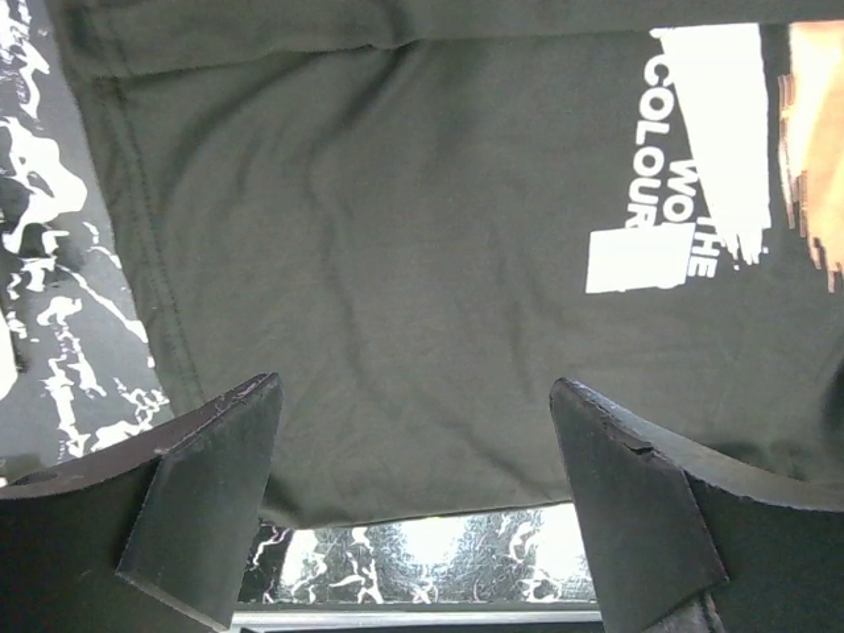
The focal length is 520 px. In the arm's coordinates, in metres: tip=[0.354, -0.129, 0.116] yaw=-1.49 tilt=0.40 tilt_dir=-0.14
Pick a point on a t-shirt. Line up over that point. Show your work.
T-shirt: pixel (431, 210)
Where the gripper would land: (400, 260)
Gap right in the image ≈ 0.015 m
Gap up in the image ≈ 0.024 m
Image right, in the arm's axes = (cos(yaw), sin(yaw)) = (cos(-1.49), sin(-1.49)) = (0.081, -0.997)
Image up, in the arm's axes = (-sin(yaw), cos(yaw)) = (0.997, 0.081)
Move = gap right · image right + gap up · image up = 0.015 · (0.081, -0.997) + 0.024 · (0.997, 0.081) = (0.025, -0.013) m
New position = tip + move = (0.354, -0.129) + (0.025, -0.013) = (0.379, -0.142) m
Distance to move = √(0.025² + (-0.013)²) = 0.028 m
Lined up to begin with (within 0.02 m)? 0.028 ≥ 0.02, so no
